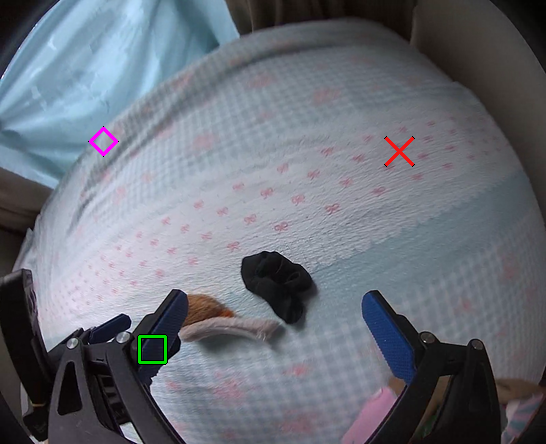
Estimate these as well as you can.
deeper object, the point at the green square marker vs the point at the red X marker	The point at the red X marker.
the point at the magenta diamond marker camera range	0.347 meters.
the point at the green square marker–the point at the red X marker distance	0.311 meters.
